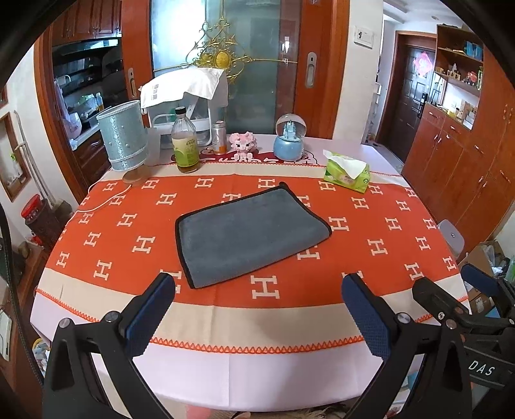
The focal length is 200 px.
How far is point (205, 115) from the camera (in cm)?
61.4
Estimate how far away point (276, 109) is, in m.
0.775
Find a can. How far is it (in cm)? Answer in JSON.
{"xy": [219, 133], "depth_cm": 60.1}
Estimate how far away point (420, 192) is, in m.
1.604
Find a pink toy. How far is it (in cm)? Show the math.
Location: (244, 143)
Endpoints: (241, 133), (246, 161)
Size in pixels = √((246 − 241)² + (161 − 133)²) = 28 px
Physical size ≈ 9.2 cm
Depth = focal length × physical size ÷ size in pixels = 200 × 9.2 ÷ 28 = 65.7 cm
